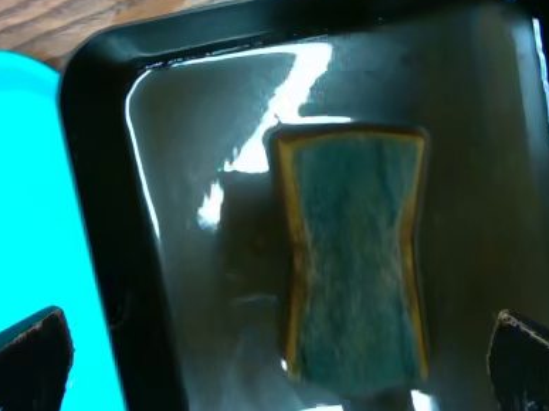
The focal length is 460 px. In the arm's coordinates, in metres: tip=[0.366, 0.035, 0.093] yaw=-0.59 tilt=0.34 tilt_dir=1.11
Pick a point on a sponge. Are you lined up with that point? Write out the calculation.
Sponge: at (351, 252)
Where the gripper would land: (288, 237)
Offset right in the image ≈ 0.023 m
Offset up in the image ≈ -0.004 m
Image right, in the arm's axes = (cos(yaw), sin(yaw)) = (cos(-0.59), sin(-0.59)) = (0.831, -0.556)
Image up, in the arm's axes = (-sin(yaw), cos(yaw)) = (0.556, 0.831)
Move = offset right × image right + offset up × image up = 0.023 × (0.831, -0.556) + (-0.004) × (0.556, 0.831) = (0.017, -0.016) m
Goal = tip + move = (0.366, 0.035) + (0.017, -0.016) = (0.383, 0.019) m
Length of the move = √(0.017² + (-0.016)²) = 0.023 m
Lined up (within 0.02 m)? 0.023 ≥ 0.02, so no
